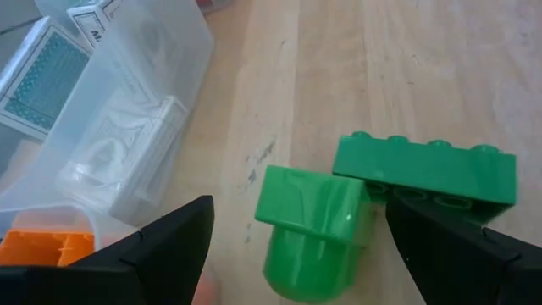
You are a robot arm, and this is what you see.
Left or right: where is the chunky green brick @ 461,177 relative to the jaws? right
